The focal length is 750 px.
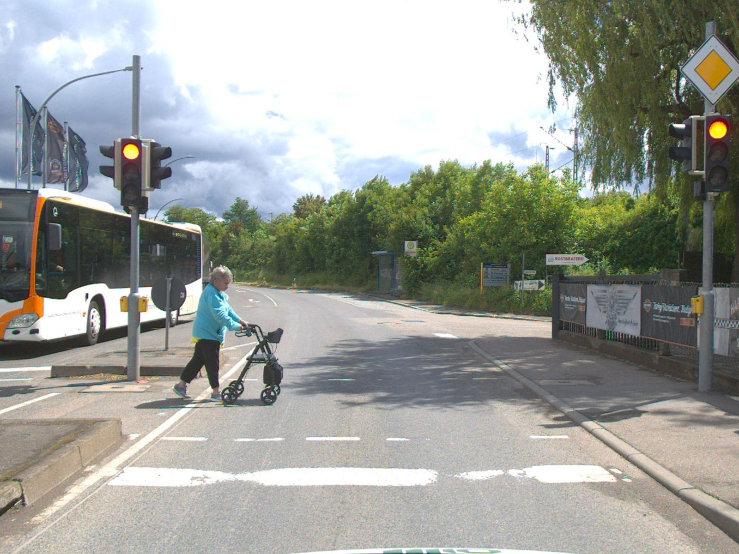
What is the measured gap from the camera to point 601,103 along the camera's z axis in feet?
49.4

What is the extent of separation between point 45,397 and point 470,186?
1370 inches

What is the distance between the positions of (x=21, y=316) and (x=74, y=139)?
2478 centimetres

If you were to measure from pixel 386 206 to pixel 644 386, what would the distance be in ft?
152

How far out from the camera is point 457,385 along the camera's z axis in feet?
33.2

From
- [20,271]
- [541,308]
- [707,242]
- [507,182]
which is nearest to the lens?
[20,271]

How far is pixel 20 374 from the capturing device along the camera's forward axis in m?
11.5

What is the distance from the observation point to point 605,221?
37.5 metres

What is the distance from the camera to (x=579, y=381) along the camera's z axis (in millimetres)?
10100

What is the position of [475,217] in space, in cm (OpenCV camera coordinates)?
(524, -281, 3673)

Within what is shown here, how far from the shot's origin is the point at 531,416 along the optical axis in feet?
26.0

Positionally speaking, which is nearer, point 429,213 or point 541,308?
point 541,308

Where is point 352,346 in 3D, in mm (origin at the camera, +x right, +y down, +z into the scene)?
(-352, 1397, 15699)

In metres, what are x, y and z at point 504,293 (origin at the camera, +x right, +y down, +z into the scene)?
(6.27, 0.74, 34.37)

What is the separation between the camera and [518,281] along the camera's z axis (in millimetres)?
34545

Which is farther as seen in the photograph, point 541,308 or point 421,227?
point 421,227

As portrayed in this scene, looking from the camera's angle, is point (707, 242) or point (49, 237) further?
point (707, 242)

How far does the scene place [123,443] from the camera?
6.68m

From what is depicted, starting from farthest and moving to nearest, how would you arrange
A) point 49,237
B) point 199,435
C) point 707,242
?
1. point 707,242
2. point 49,237
3. point 199,435

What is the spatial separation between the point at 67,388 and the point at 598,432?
22.0 feet

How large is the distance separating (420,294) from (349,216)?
20.1 metres

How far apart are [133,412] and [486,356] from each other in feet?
23.6

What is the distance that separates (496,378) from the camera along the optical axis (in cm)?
1076
